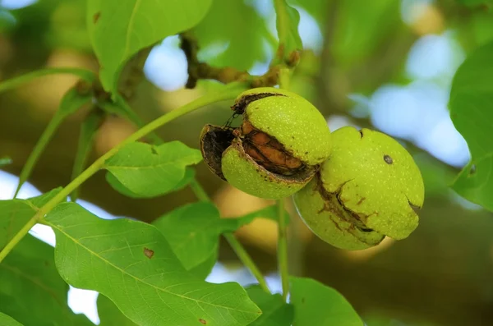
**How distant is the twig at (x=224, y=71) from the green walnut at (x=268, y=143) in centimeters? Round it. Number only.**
7

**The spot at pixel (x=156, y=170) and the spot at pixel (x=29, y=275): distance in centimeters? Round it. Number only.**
9

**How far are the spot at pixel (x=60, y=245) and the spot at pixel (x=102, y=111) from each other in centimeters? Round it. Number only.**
10

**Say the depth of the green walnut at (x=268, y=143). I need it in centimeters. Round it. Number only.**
38

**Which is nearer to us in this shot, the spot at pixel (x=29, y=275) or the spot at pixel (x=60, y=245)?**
spot at pixel (x=60, y=245)

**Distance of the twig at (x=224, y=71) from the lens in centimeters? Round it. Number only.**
44

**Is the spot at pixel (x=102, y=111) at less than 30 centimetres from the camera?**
No

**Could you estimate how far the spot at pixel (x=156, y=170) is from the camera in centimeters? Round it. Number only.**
38

